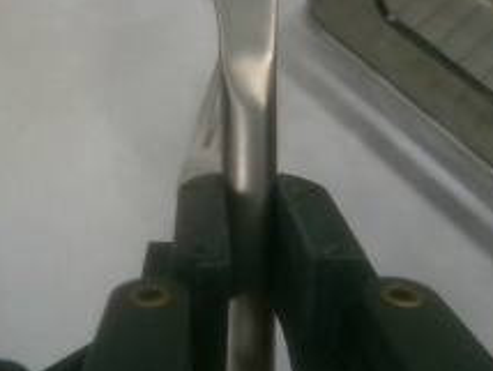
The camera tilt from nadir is 18 deg.
